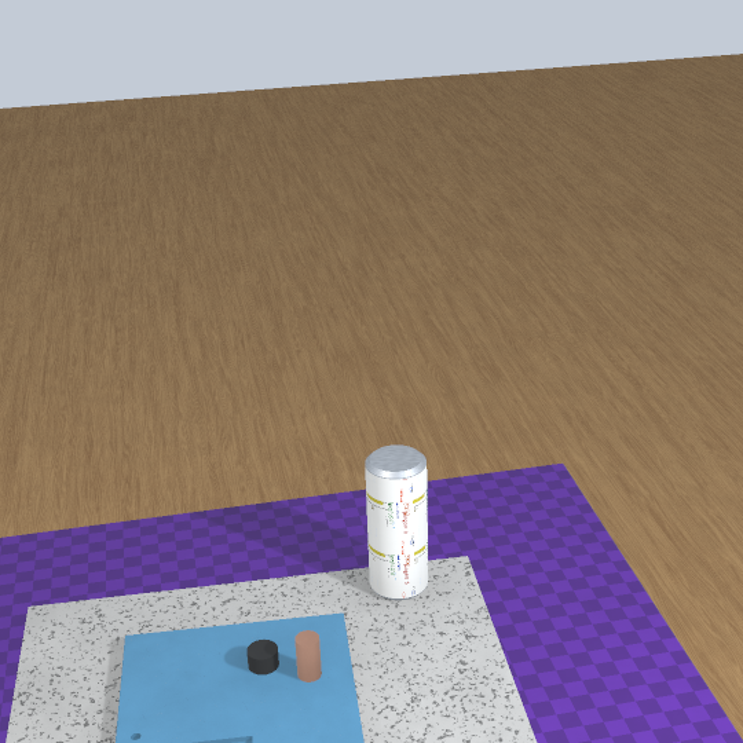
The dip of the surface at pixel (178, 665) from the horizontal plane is 0 degrees.
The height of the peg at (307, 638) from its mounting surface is 4 cm.
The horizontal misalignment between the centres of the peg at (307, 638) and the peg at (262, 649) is 4 cm.
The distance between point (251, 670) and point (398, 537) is 17 cm.
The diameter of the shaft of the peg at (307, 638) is 2 cm.
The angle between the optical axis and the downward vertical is 63 degrees.
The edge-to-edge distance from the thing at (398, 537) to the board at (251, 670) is 4 cm.
